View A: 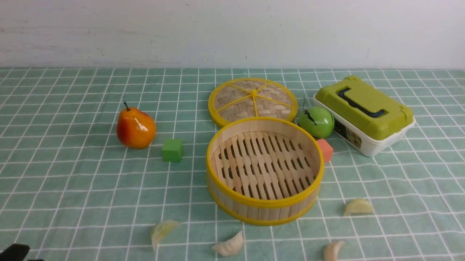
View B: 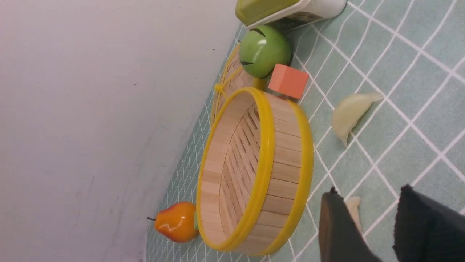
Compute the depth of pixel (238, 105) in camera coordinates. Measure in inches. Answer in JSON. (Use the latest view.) {"answer_in": 20.2}
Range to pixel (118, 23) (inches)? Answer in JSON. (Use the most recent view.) {"answer_in": 28.5}
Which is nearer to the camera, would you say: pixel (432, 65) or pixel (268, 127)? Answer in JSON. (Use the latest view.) {"answer": "pixel (432, 65)"}
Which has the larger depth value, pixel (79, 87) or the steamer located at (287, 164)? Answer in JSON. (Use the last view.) {"answer": "pixel (79, 87)"}
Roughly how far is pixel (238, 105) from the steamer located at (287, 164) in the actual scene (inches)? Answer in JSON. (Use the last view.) {"answer_in": 6.9}
